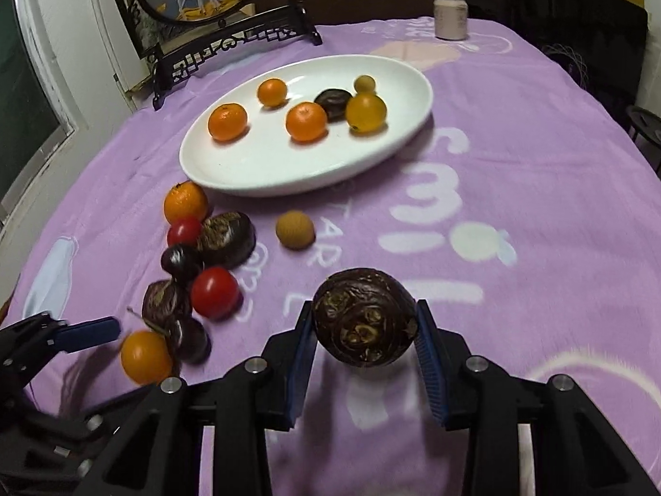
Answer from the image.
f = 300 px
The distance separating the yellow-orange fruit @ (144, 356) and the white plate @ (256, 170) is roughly 18 centimetres.
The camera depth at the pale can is 42 centimetres.
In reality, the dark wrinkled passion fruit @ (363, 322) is 4 centimetres wide.
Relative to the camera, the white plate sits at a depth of 24 centimetres.
